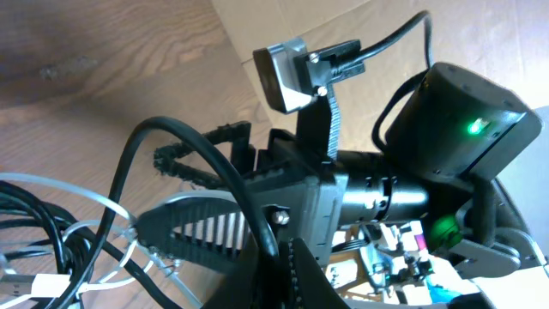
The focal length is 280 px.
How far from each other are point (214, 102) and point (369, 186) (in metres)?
0.519

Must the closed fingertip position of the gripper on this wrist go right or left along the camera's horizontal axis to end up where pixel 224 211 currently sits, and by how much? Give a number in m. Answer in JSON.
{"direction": "left", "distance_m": 0.023}

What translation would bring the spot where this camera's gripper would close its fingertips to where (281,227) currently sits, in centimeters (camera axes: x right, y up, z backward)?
(0.3, 0.0, -3.5)

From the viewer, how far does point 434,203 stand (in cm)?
21.4

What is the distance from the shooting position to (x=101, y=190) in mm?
358

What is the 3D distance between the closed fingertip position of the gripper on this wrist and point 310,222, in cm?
3.9

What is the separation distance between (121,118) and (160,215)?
13.85 inches

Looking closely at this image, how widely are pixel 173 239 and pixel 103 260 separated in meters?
0.283

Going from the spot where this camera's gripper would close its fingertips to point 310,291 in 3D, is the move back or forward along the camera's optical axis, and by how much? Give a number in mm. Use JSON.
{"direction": "back", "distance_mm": 34}

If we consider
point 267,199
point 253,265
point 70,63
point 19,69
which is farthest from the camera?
point 70,63

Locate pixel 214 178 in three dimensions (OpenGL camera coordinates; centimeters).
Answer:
(-5.1, -1.9, -22.8)

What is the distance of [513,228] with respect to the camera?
20.5 centimetres

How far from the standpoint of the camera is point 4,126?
0.286 metres

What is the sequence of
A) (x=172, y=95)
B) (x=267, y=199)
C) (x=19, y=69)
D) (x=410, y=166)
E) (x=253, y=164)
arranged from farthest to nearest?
(x=172, y=95)
(x=19, y=69)
(x=253, y=164)
(x=410, y=166)
(x=267, y=199)

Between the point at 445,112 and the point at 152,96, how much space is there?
0.452 metres

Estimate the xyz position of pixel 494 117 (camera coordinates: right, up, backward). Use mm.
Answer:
(123, 21, -155)

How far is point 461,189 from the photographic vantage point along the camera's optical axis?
0.635 ft

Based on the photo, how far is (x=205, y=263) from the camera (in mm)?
132

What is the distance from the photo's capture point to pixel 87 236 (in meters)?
0.215

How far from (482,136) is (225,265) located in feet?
0.532

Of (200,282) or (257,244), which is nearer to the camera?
(257,244)

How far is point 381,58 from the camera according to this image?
2.413ft

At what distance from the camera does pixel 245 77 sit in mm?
825

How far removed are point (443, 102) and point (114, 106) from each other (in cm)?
41.8

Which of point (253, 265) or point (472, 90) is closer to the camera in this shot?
point (253, 265)

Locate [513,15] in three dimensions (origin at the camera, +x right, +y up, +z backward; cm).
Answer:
(53.1, 31.4, -62.0)

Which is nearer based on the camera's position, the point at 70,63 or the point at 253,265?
the point at 253,265
